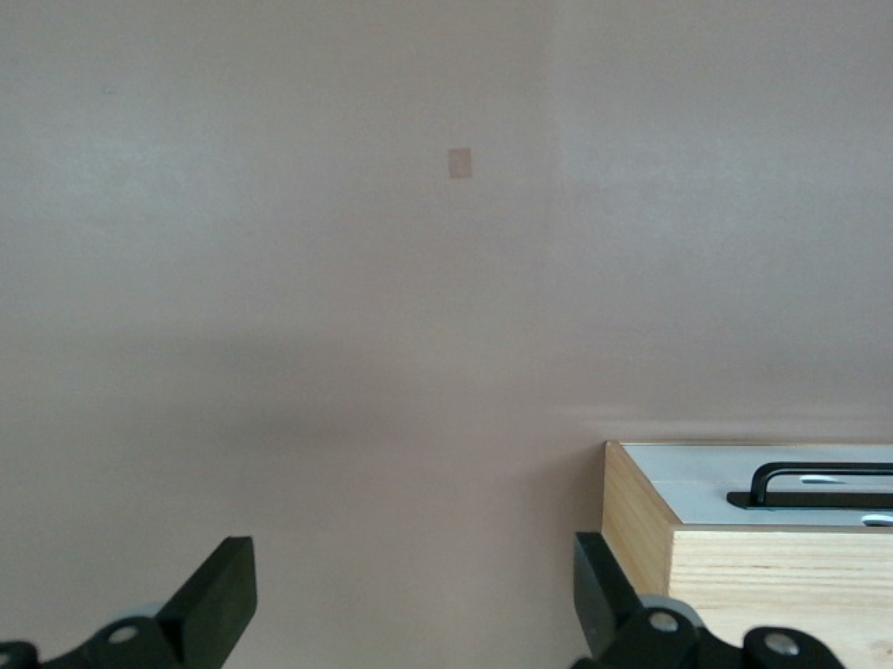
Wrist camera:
**Question:** Robot self-check: advance 700 mm in gripper direction; still short of the black bar handle? Write 1 for yes and 0 for no.
**Answer:** 0

**Question:** Quick one: lateral offset from the jaws to the black bar handle? Report lengths in millimetres.
**Answer:** 269 right

